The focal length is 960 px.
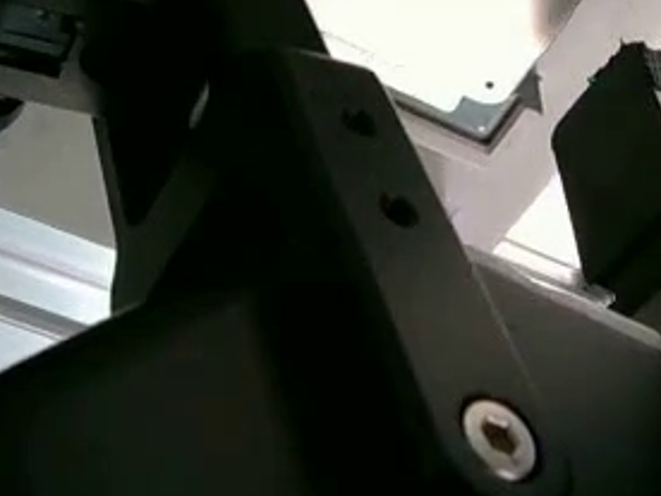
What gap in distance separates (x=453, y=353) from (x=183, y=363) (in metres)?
0.020

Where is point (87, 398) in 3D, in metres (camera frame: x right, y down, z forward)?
(-0.016, 0.010, 0.067)

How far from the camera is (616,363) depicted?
0.093 m

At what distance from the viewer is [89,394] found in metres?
0.067

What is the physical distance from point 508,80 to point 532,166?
0.035 meters

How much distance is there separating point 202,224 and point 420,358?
35 mm

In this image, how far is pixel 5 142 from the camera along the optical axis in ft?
0.675

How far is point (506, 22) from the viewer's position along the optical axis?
15.9cm

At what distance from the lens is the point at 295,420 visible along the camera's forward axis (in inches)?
2.90

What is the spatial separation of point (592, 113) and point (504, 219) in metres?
0.062

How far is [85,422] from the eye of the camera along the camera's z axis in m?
0.066

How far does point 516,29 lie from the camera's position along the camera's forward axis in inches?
6.28

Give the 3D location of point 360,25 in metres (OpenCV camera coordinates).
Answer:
(0.005, -0.039, 0.162)

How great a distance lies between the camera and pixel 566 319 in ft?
0.311

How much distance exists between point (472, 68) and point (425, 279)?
9.5cm

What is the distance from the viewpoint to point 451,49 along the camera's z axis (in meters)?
0.163

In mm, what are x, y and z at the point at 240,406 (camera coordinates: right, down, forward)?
(-7, 12, 72)

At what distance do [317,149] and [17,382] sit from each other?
0.032m
